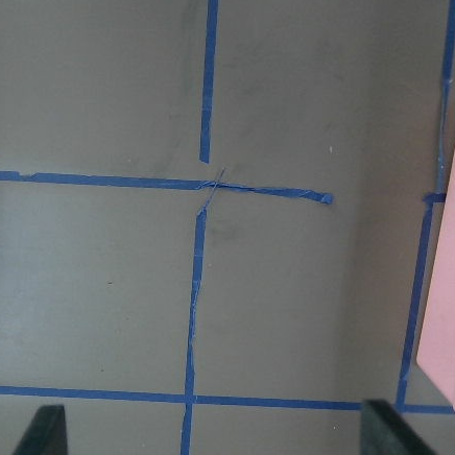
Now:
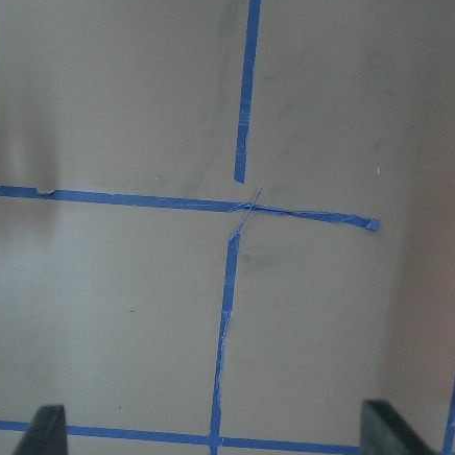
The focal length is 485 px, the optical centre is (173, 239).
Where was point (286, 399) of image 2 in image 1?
[253, 359]
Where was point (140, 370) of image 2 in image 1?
[119, 337]
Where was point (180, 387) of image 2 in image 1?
[156, 351]
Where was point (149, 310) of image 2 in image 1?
[126, 281]
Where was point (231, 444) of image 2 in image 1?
[204, 401]
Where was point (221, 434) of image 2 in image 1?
[195, 392]
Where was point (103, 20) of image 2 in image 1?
[75, 15]
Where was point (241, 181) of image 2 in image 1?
[206, 161]
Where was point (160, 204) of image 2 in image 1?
[132, 183]
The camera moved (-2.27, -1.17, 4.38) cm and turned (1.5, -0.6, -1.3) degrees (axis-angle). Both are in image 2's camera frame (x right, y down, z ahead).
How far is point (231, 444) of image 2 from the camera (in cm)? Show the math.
In image 1: (204, 401)
Lens distortion: small
Corrected for the turn = (204, 401) rotated by (-1.5, 0.6, 1.3) degrees = (206, 416)
Parallax in y = 416 - 444 = -28 px
Pixels from centre = 416 - 239 = 177 px
Depth = (focal length * move down - pixels from centre * move ahead) / parallax = (485 * (-1.17) - 177 * 4.38) / (-28) = (-567.45 - 775.26) / (-28) = -1342.71 / (-28) = 48.0 cm
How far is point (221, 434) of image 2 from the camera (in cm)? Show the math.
In image 1: (195, 392)
Lens distortion: small
Corrected for the turn = (195, 392) rotated by (-1.5, 0.6, 1.3) degrees = (197, 407)
Parallax in y = 407 - 434 = -27 px
Pixels from centre = 407 - 239 = 168 px
Depth = (focal length * move down - pixels from centre * move ahead) / parallax = (485 * (-1.17) - 168 * 4.38) / (-27) = (-567.45 - 735.84) / (-27) = -1303.29 / (-27) = 48.3 cm
